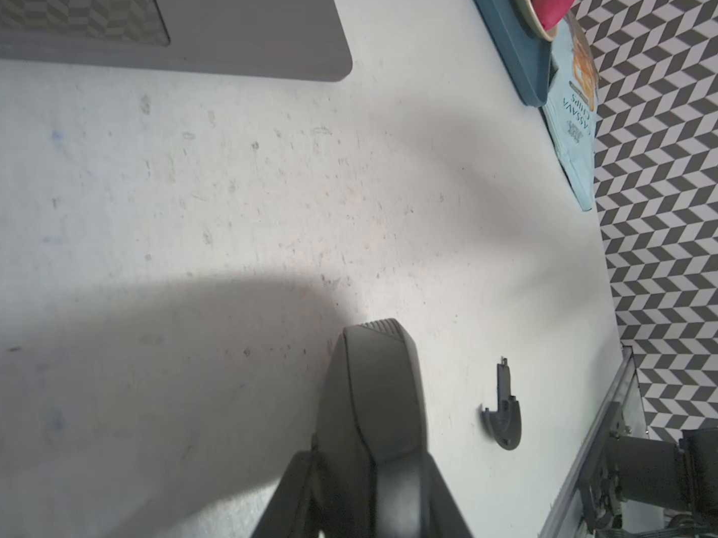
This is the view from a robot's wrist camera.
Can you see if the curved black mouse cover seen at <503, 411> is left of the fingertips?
no
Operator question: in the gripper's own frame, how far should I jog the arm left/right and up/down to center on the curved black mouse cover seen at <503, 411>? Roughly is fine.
You'd move 12 cm right and 10 cm down.
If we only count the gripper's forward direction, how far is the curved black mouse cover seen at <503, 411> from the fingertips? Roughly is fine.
10 cm along the approach axis.
